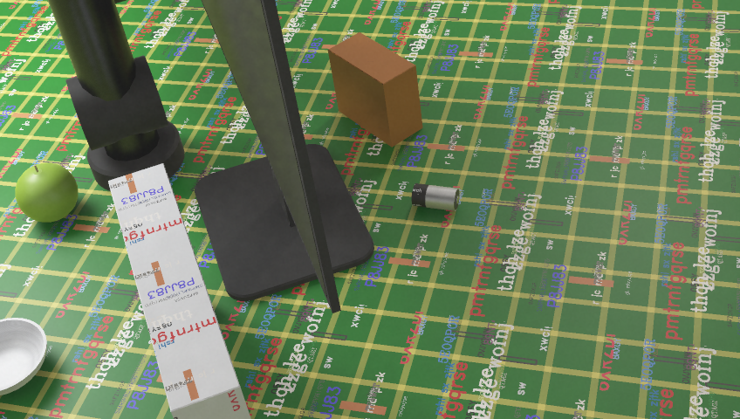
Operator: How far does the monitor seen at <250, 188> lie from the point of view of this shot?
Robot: 4.1 ft
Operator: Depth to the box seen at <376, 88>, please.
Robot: 4.1 ft
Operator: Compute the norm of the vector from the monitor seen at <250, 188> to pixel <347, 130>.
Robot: 0.5 ft
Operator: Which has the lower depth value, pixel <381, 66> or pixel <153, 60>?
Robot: Pixel <381, 66>
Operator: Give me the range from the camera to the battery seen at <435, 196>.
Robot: 3.9 ft
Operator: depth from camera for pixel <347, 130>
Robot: 4.3 ft
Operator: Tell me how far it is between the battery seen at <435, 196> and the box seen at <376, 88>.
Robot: 0.5 ft
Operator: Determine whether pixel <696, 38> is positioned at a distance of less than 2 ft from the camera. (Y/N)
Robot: N
